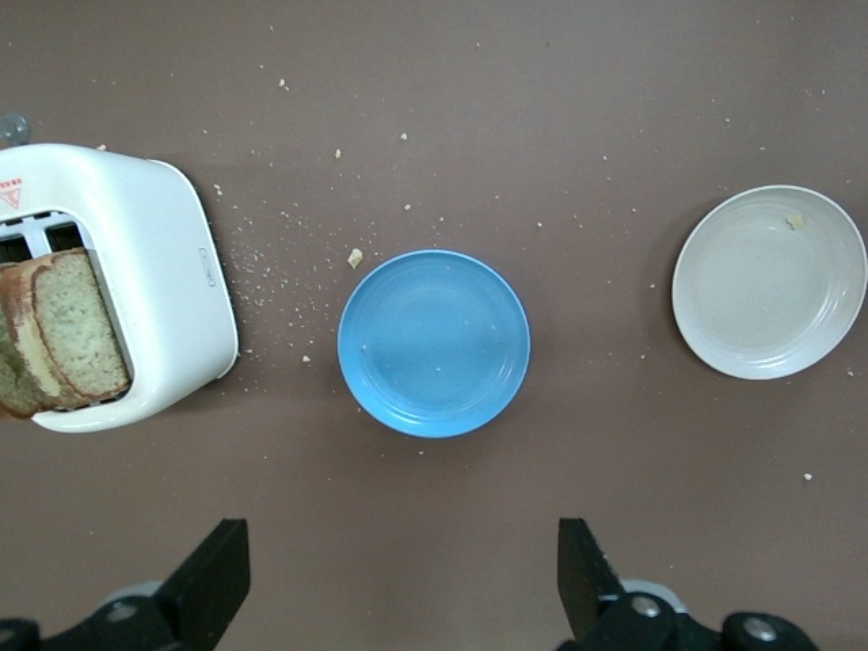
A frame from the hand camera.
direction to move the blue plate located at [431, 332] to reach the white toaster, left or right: left
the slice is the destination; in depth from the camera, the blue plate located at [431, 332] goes closer
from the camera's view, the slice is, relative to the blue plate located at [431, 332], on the left.
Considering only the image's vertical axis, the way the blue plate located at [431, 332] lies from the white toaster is down.
